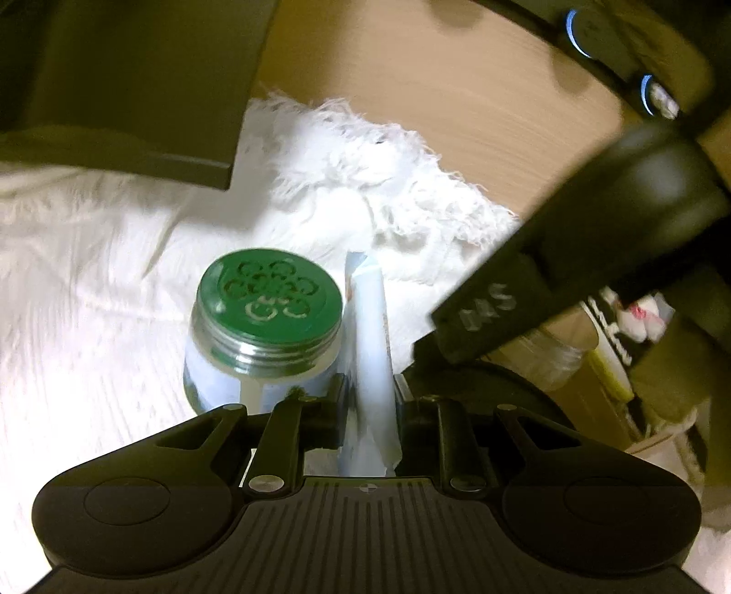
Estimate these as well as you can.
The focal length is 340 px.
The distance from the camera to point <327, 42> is 25.0 cm.
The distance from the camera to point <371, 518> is 5.1 cm.
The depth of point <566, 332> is 16.8 cm.
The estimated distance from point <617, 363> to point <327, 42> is 37.5 cm.
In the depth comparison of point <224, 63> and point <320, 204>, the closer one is point <224, 63>.
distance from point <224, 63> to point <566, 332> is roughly 25.6 cm
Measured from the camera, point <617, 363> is 21.7 cm away.
